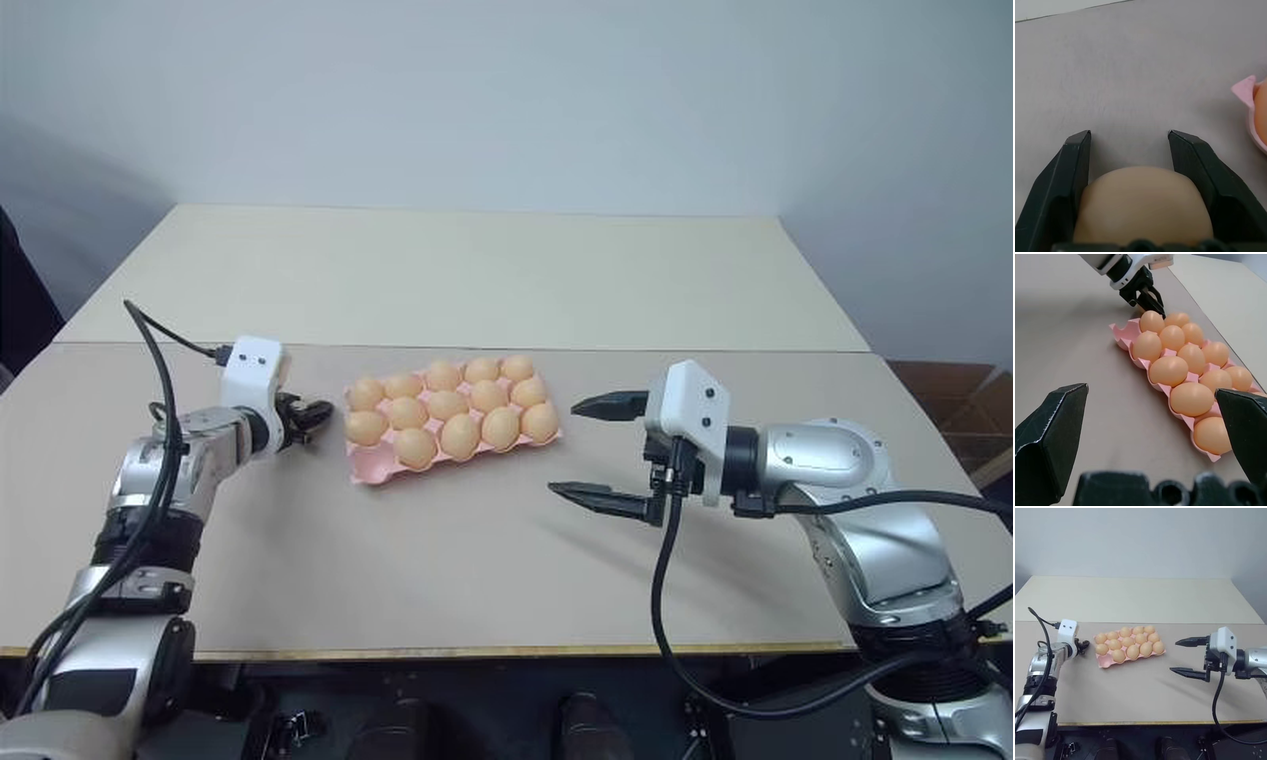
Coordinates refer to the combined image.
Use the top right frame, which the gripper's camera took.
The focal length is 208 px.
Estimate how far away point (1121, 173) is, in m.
0.070
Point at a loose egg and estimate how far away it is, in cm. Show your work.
Pixel: (1141, 204)
Endpoints: (1080, 206), (1204, 204)
Apparent size = √((1204 - 1080)² + (206 - 204)²) = 124 px
True size ≈ 3.9 cm
Depth = focal length × true size / apparent size = 208 × 3.9 / 124 = 6.5 cm
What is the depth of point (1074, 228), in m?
0.065
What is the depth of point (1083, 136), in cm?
9.4
